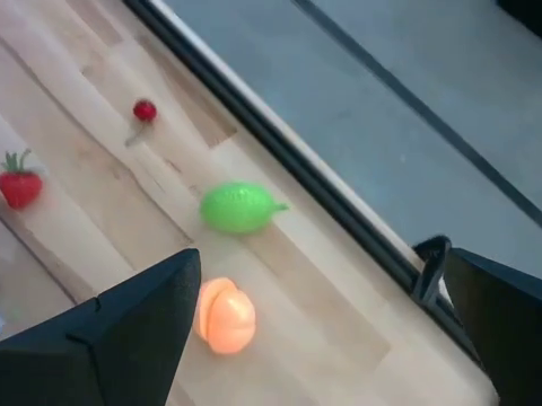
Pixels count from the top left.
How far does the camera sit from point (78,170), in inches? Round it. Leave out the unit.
15
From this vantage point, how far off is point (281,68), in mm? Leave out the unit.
1580
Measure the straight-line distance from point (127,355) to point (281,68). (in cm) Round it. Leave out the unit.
163
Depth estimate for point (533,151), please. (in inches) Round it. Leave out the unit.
66
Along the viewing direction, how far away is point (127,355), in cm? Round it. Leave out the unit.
7
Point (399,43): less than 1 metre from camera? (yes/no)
No
